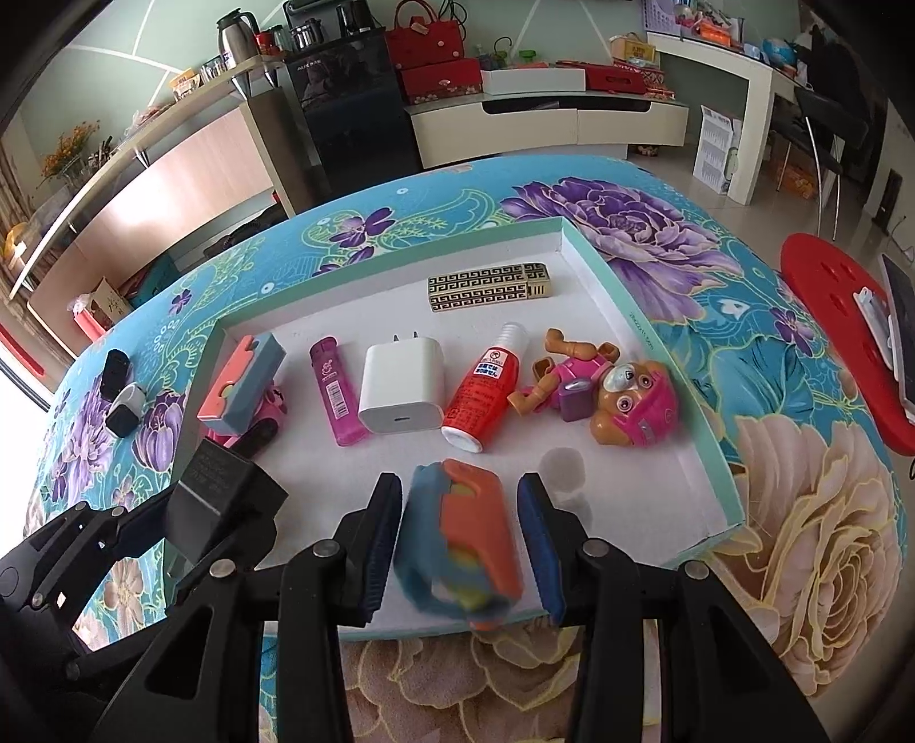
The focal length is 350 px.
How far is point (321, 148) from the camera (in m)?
0.914
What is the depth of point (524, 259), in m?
0.248
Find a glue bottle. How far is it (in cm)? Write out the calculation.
Location: (478, 406)
Endpoints: (467, 373), (507, 397)
Size in the image = sqrt((507 - 467)^2 + (397 - 373)^2) = 47 px
Actual size ≈ 2.4 cm
Depth = focal length * actual size / size in the image = 350 * 2.4 / 47 = 17.9 cm
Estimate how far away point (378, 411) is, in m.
0.167
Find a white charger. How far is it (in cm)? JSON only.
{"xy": [401, 395], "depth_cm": 16.6}
